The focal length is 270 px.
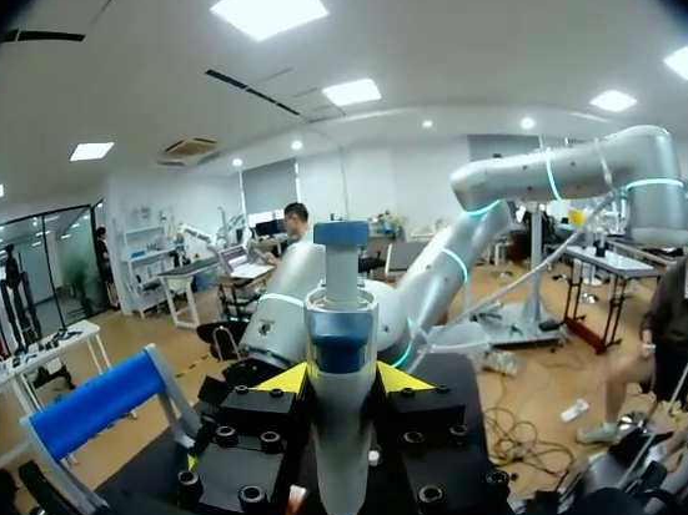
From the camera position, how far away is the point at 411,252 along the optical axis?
91.07 inches

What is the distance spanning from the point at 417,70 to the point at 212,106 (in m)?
2.291

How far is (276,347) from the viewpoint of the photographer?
11.25 inches

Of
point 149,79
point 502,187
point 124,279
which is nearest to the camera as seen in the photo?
point 502,187

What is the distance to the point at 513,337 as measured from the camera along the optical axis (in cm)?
178.4

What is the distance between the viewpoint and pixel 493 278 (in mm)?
3539

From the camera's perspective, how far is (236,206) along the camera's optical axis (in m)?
6.190

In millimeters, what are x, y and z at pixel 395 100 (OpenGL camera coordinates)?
(697, 2137, -3096)

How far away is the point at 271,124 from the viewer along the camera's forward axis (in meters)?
3.491

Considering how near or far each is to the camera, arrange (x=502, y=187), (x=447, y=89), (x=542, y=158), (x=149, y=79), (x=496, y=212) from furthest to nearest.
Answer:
(x=447, y=89)
(x=149, y=79)
(x=496, y=212)
(x=502, y=187)
(x=542, y=158)

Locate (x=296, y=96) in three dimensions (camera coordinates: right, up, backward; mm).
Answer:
(-555, 1923, -2703)

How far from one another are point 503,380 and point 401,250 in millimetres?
1515

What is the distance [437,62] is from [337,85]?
1.123 m

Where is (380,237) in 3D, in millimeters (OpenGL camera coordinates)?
(537, 296, -3907)

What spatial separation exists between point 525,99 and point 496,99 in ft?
1.450

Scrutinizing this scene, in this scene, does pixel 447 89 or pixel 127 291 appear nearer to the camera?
pixel 447 89

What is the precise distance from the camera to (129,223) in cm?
345.8

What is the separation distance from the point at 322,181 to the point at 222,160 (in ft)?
7.109

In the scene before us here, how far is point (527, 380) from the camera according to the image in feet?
4.438

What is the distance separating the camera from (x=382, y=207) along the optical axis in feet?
17.009

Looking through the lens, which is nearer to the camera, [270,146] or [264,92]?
[264,92]

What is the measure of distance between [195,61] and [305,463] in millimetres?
2529

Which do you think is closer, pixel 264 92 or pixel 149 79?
pixel 149 79
